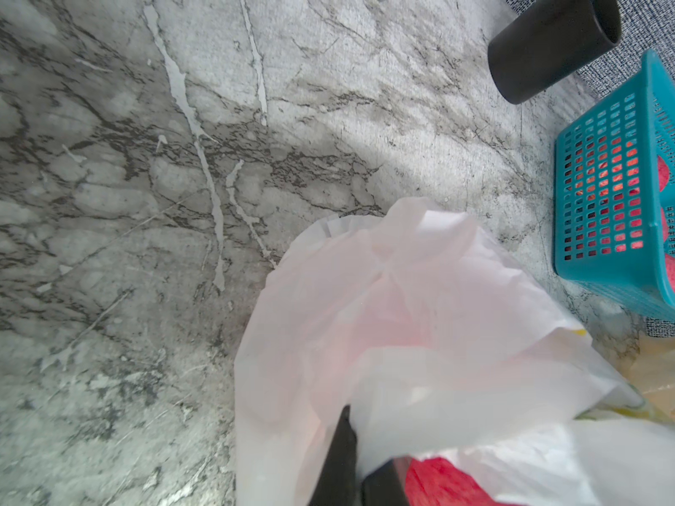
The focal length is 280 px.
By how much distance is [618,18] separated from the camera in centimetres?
27.0

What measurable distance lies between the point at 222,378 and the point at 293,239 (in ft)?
0.284

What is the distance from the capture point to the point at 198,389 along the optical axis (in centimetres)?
15.5

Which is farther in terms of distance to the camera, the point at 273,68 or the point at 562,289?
the point at 562,289

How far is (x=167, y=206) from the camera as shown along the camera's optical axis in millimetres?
158

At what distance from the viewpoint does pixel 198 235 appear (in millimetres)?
164

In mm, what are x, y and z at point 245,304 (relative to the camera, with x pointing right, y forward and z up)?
(-54, 170, -29)

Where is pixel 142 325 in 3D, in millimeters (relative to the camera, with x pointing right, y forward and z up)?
(-97, 147, -34)

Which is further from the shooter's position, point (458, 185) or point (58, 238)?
point (458, 185)

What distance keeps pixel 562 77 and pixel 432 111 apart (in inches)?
6.31

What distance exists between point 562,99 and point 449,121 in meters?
0.265

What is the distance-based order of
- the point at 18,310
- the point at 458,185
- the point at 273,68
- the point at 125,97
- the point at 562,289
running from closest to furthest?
the point at 18,310, the point at 125,97, the point at 273,68, the point at 458,185, the point at 562,289

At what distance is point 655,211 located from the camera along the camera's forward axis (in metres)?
0.236

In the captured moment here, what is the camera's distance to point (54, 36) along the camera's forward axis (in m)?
0.146

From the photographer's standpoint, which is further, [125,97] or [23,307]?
[125,97]

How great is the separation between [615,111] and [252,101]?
384 mm

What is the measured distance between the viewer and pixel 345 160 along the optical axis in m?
0.214

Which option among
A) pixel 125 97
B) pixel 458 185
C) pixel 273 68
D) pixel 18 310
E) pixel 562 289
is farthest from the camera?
pixel 562 289

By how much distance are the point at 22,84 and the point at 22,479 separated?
0.160 metres

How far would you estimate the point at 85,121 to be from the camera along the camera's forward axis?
147mm

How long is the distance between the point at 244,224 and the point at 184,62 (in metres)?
0.093

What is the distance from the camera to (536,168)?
34.1 centimetres

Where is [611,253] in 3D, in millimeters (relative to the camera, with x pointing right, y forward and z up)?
(279, 272, 0)
